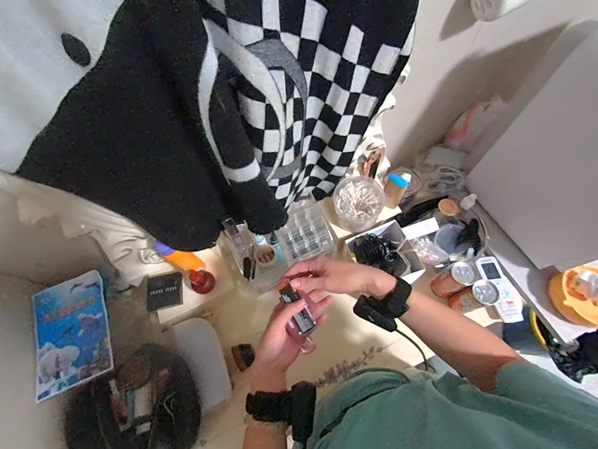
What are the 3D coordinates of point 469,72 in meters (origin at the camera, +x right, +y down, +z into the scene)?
(0.437, -0.387, 0.725)

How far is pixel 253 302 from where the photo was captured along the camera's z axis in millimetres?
719

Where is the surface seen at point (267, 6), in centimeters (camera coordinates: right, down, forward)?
(-2.8, -18.8, 24.5)

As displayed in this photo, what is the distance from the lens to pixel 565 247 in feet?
2.137

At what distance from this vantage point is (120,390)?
0.585 meters

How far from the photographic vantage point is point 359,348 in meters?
0.667

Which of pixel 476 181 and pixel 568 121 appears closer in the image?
pixel 568 121

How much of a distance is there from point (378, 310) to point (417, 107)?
0.542 metres

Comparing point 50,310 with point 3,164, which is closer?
point 3,164

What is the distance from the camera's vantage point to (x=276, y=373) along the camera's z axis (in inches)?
16.55

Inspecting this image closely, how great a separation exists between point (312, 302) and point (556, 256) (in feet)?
2.034

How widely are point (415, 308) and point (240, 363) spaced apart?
425 millimetres

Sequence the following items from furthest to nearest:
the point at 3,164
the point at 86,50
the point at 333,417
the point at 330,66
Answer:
the point at 333,417
the point at 330,66
the point at 3,164
the point at 86,50

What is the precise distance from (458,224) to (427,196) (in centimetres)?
12.7

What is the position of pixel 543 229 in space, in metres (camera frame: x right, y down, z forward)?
(0.581, 0.012, 0.676)

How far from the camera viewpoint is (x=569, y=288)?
2.120 feet

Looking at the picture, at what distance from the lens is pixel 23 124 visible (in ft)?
0.871

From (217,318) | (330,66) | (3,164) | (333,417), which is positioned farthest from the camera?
(217,318)

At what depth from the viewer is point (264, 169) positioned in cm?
40.5

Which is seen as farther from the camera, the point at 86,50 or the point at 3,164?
the point at 3,164

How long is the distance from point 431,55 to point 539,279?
1.910 ft

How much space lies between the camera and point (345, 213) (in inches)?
25.87

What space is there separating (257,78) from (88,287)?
55.2 cm
